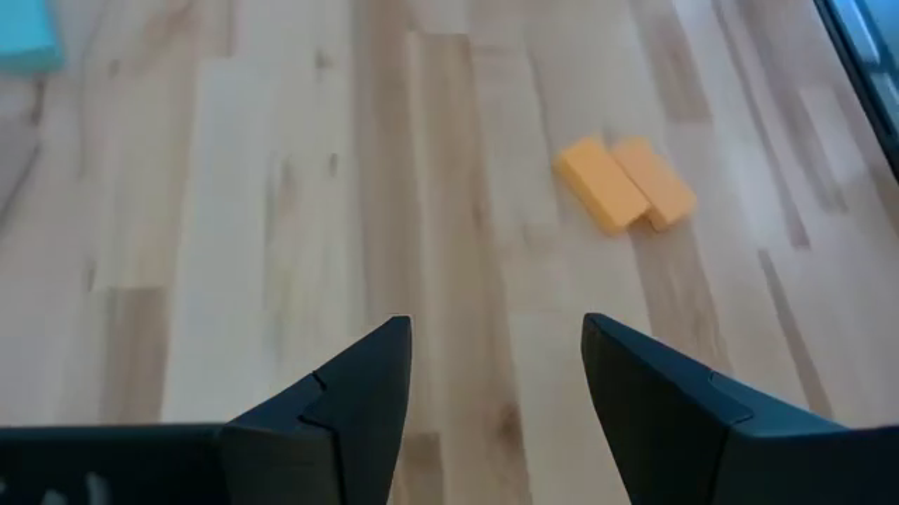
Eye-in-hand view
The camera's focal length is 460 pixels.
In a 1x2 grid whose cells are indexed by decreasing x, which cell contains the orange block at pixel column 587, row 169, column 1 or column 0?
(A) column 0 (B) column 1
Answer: (A) column 0
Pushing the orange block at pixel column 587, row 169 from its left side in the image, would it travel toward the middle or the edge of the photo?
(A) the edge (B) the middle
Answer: (A) the edge
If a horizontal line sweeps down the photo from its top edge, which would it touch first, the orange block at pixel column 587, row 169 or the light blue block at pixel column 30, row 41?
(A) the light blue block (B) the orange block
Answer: (A) the light blue block
